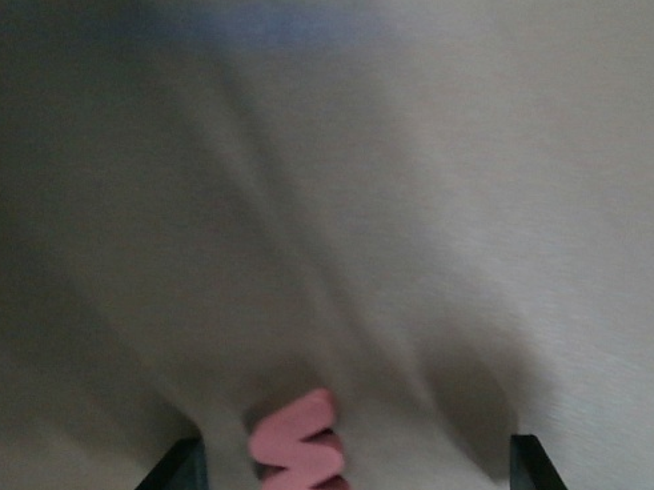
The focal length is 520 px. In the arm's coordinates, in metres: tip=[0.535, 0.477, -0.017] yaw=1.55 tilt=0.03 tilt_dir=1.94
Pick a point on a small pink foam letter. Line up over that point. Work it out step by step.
Small pink foam letter: at (303, 457)
Where the gripper would land: (359, 443)
Offset right in the image ≈ -0.015 m
Offset up in the image ≈ 0.006 m (measured parallel to the ground, though from here the point appears below the landing spot)
Image right, in the arm's axes = (cos(yaw), sin(yaw)) = (cos(1.55), sin(1.55)) = (0.021, 1.000)
Image up, in the arm's axes = (-sin(yaw), cos(yaw)) = (-1.000, 0.021)
Move = offset right × image right + offset up × image up = -0.015 × (0.021, 1.000) + 0.006 × (-1.000, 0.021) = (-0.006, -0.015) m
New position = tip + move = (0.535, 0.477) + (-0.006, -0.015) = (0.529, 0.462) m
Length of the move = √((-0.006)² + (-0.015)²) = 0.016 m
Lined up to begin with (within 0.02 m)? 0.016 < 0.02, so yes
